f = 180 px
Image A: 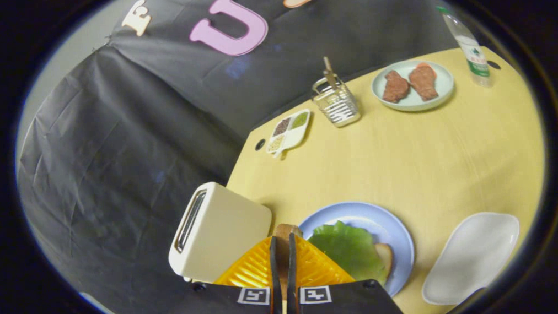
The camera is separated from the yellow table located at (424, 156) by 21 cm.
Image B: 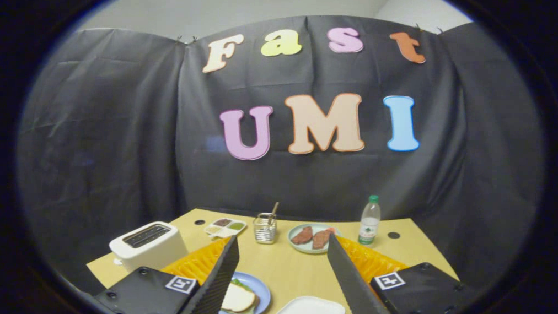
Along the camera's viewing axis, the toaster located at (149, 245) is 30 cm out.
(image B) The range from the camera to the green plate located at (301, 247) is 53 cm.
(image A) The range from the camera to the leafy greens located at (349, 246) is 19 cm.
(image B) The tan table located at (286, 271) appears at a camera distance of 43 cm.
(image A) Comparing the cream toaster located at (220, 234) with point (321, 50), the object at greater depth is point (321, 50).
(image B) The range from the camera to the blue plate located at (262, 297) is 31 cm.
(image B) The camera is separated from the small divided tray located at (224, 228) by 69 cm.
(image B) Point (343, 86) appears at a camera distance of 75 cm.
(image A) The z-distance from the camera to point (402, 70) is 33 cm.
